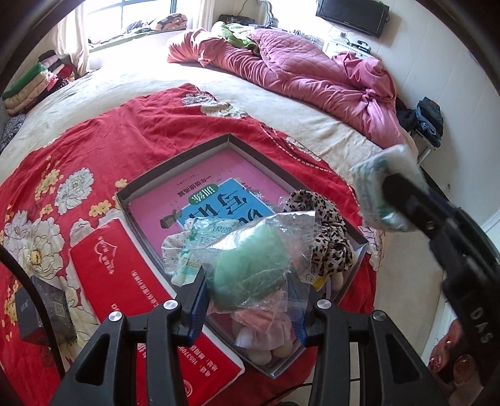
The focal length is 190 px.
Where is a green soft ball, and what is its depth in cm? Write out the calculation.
Location: (250, 271)
Edges: (208, 285), (285, 247)
Apparent span = sqrt((285 - 208)^2 + (285 - 247)^2) = 86 px
True span ≈ 4.4 cm
Depth = focal length * true span / apparent span = 190 * 4.4 / 86 = 9.7 cm
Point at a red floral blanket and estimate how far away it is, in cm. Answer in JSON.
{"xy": [106, 161], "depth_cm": 29.8}
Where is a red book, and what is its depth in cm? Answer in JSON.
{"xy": [129, 285], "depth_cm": 12.4}
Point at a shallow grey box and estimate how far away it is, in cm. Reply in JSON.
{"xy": [181, 162], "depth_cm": 29.1}
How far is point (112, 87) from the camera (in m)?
0.536
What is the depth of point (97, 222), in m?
0.225
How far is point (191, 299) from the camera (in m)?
0.082
